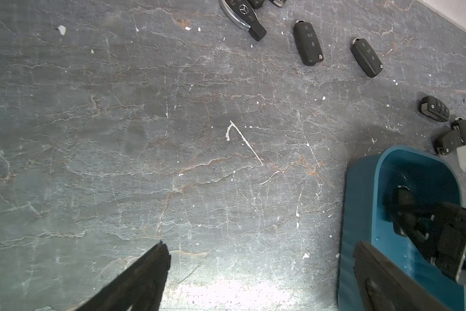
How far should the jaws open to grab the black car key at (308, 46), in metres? 0.034 m, roughly.
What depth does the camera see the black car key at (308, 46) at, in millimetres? Depth: 289 mm.
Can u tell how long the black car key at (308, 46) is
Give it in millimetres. It comes to about 69 mm.
